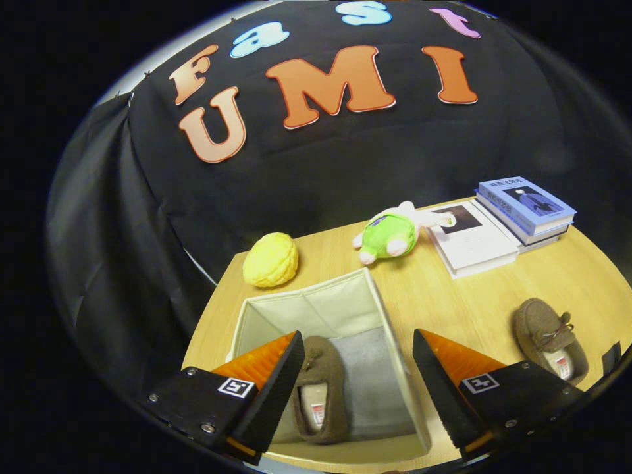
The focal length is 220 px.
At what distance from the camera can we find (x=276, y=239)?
569 mm

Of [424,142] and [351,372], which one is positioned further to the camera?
[424,142]

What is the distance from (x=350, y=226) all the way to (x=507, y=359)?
2.005ft

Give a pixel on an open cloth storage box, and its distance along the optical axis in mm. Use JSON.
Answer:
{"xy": [318, 306], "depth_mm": 291}

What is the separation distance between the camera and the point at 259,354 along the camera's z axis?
108 mm

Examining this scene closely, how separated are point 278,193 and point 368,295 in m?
0.593

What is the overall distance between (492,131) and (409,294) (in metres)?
0.747

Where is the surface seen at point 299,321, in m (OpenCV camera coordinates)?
(-0.030, 0.152, 0.317)

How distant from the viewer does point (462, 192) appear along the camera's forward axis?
66.0 cm

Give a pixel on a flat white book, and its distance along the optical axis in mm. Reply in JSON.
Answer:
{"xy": [473, 244], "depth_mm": 379}

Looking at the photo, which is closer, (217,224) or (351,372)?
(351,372)

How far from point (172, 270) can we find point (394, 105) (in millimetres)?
1114

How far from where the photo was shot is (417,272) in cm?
42.5

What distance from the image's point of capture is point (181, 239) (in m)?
0.894

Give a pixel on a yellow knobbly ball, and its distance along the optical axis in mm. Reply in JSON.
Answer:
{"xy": [270, 260], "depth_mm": 525}

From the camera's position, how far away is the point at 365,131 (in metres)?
0.600

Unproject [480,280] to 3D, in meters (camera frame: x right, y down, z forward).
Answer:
(0.324, 0.100, 0.330)

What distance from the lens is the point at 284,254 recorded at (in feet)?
1.767

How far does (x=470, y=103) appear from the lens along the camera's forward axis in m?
0.460

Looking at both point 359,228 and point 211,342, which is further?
point 359,228
